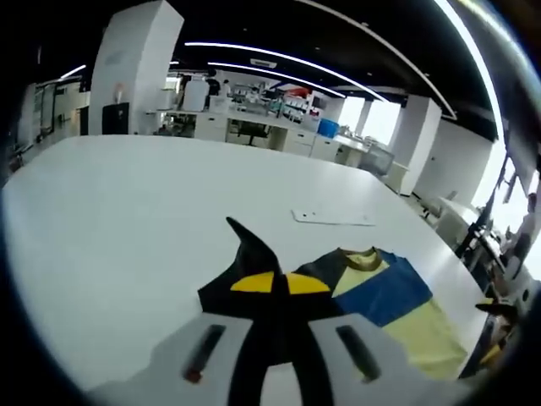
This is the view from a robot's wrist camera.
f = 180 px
As for the black sleeve at (x=325, y=268) and the thin white flat sheet at (x=331, y=218), the farther away is the thin white flat sheet.
As for the spot at pixel (x=149, y=311) and the white table at (x=127, y=220), the farther away is the white table at (x=127, y=220).
As for the spot at pixel (x=264, y=223) and the spot at pixel (x=227, y=277), the farther away is the spot at pixel (x=264, y=223).
